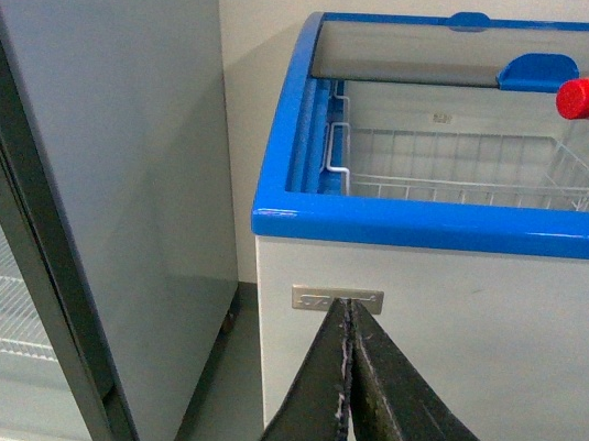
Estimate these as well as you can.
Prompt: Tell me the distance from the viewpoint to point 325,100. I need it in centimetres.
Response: 47.3cm

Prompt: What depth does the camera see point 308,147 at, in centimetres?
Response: 38.7cm

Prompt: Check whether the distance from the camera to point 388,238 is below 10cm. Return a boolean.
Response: False

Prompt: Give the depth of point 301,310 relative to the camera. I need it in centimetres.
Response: 35.0cm

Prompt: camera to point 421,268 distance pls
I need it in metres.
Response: 0.316m

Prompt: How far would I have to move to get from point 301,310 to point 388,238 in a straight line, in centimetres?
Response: 9.8cm

